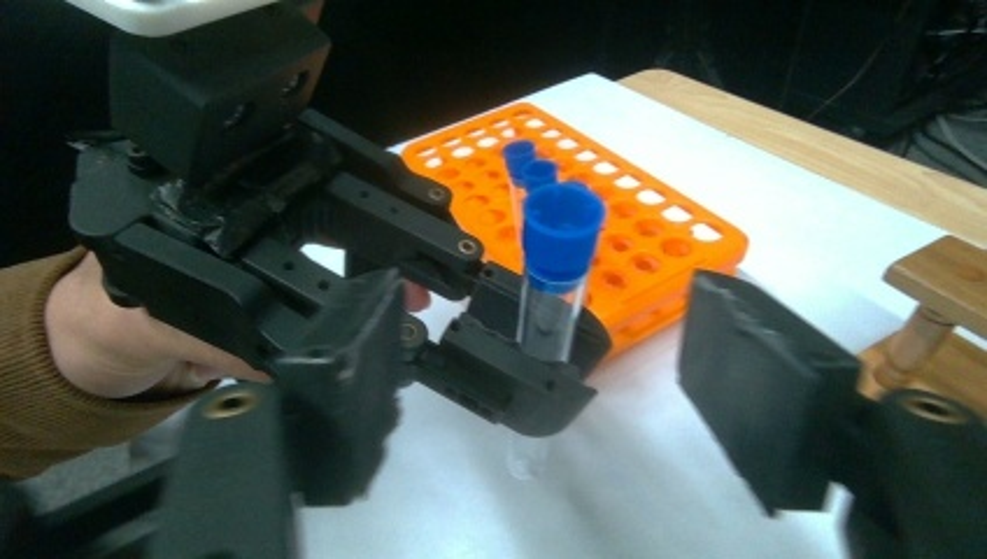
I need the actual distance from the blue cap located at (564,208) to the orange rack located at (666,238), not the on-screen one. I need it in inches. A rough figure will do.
Around 8 inches, point to point.
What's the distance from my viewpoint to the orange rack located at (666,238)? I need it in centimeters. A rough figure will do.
Somewhere near 28 centimeters.
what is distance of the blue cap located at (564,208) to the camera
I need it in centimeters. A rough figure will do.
Estimated at 10 centimeters.
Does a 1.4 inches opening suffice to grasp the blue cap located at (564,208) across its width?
Yes
